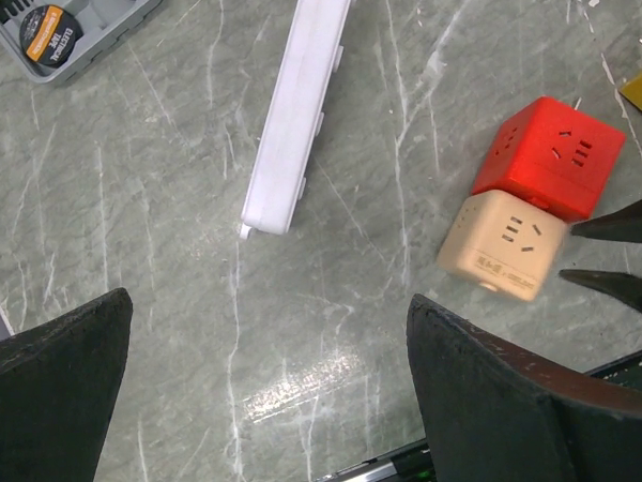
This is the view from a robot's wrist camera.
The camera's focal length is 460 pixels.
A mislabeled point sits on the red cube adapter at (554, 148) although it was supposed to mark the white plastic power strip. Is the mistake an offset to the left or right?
right
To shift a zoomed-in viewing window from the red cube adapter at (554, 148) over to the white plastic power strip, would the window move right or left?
left
